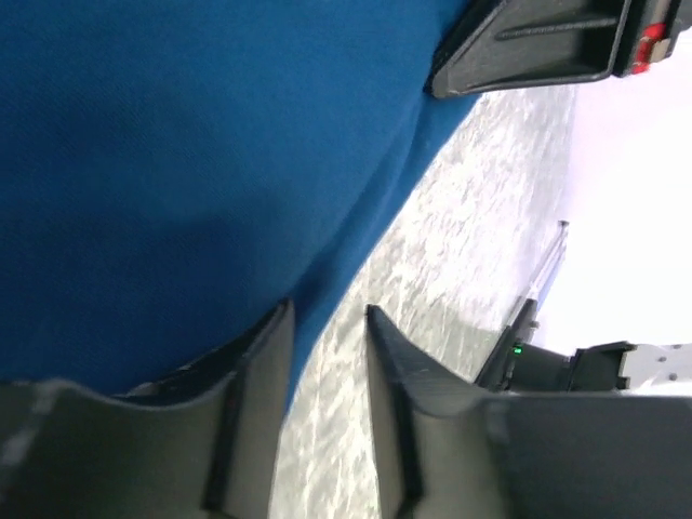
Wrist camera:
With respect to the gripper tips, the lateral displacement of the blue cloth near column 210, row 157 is 3.1 centimeters left.
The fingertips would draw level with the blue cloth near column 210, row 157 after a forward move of 1.4 centimeters.
